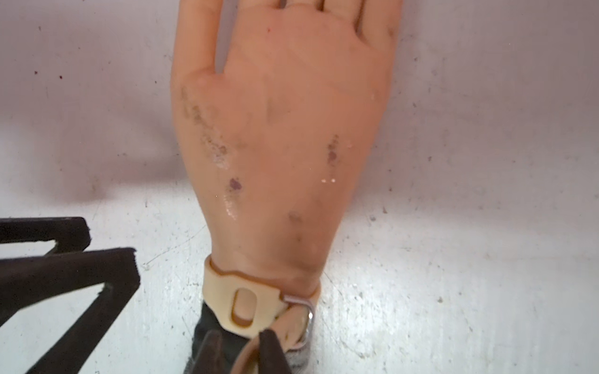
What distance is the spot at (x=266, y=146) from the camera at? (Unit: mm) Just the number.
118
In three-dimensional space, how far apart are the spot at (x=517, y=178) and the spot at (x=266, y=146)? (Unit: mm) Just the number.
107
Along the viewing direction, how far away is the spot at (x=363, y=91)? (Unit: mm) Just the number.
126
How far off is the spot at (x=373, y=62) from whoever took this picture? (Unit: mm) Just the number.
127
Which has more distance from the camera: the spot at (x=474, y=34) or the spot at (x=418, y=312)?
spot at (x=418, y=312)
How far is the spot at (x=474, y=34) to the spot at (x=418, y=312)? (Unit: mm) Just the number.
117
